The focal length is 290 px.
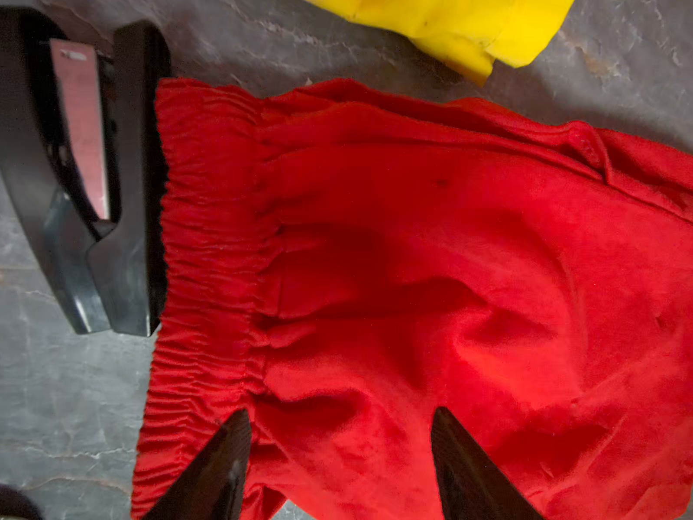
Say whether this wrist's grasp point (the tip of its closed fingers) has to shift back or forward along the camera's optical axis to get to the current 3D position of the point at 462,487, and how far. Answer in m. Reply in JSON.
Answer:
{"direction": "back", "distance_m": 0.021}

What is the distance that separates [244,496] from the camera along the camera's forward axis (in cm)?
13.6

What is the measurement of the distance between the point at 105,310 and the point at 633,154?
271mm

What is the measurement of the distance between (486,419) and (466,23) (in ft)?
0.544

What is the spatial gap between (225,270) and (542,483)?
19.1 centimetres

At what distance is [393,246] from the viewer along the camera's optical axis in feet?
0.371

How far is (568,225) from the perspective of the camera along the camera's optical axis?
5.10 inches

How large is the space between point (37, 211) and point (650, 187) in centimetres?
24.7

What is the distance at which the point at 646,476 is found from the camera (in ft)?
0.895

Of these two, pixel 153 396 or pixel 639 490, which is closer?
pixel 153 396

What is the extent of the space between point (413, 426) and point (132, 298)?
0.117 meters

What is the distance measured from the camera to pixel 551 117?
0.174 metres

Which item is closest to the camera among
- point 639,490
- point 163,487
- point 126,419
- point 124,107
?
point 124,107

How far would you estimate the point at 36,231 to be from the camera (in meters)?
0.096

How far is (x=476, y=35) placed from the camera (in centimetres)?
11.5

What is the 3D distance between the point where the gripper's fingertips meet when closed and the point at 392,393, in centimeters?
2.7

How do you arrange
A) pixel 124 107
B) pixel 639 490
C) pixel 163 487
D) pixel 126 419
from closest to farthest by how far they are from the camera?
pixel 124 107 → pixel 163 487 → pixel 126 419 → pixel 639 490

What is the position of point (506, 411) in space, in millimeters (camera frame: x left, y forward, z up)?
(-86, 159, -76)

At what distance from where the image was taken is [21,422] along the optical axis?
0.443ft

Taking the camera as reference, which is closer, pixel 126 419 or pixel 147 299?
pixel 147 299

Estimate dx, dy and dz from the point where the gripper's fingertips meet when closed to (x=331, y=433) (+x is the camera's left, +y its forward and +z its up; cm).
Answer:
(0.3, 1.7, -1.2)

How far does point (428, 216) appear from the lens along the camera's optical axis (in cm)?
10.9

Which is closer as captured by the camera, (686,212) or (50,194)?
(50,194)

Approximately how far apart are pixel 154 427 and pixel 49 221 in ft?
0.256

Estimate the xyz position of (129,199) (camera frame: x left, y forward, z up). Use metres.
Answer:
(0.074, 0.098, 0.020)

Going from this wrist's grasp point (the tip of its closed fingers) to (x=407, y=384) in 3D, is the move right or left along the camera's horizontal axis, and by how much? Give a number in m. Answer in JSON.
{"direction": "right", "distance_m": 0.026}

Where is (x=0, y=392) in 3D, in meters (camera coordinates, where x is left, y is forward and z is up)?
(0.157, 0.130, -0.056)
